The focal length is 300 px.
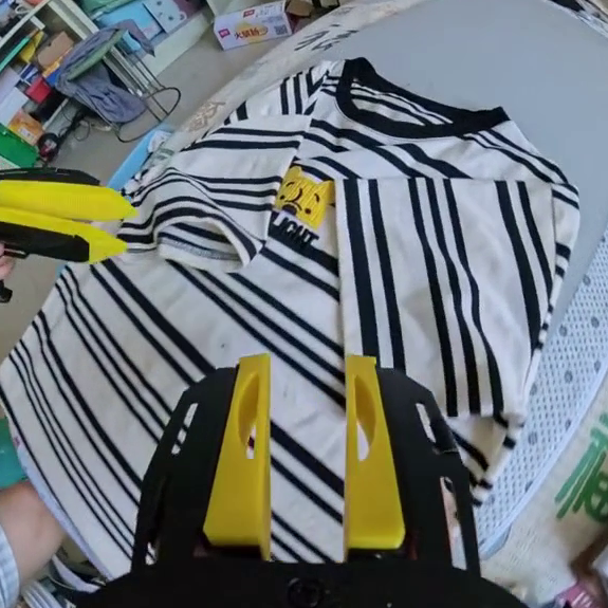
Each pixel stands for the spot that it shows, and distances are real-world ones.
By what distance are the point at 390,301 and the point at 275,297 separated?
13.8 cm

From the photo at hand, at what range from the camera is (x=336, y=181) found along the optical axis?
0.39m

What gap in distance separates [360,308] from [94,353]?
1.401ft

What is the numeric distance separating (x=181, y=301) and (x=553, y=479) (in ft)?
1.78

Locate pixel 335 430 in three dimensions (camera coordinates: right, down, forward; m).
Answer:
(0.035, 0.138, 0.305)

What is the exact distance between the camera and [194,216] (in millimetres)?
416

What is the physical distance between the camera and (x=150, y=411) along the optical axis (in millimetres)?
366

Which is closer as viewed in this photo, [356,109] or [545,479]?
[545,479]

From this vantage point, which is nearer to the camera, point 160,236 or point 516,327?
point 516,327

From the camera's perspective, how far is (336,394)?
31.1 cm

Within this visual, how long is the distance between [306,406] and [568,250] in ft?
1.30

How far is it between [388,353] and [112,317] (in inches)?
16.67

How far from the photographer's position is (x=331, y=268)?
36.1cm

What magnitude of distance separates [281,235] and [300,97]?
11.55 inches

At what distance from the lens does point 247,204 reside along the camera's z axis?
421 millimetres

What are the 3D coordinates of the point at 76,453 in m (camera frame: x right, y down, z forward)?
(-0.401, 0.235, 0.383)

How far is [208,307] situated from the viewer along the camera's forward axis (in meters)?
0.39

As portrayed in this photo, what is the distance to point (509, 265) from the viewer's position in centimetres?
31.1

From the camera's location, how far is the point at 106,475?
35.7cm

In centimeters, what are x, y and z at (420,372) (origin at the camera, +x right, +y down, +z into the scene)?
(12.6, 7.1, 29.9)
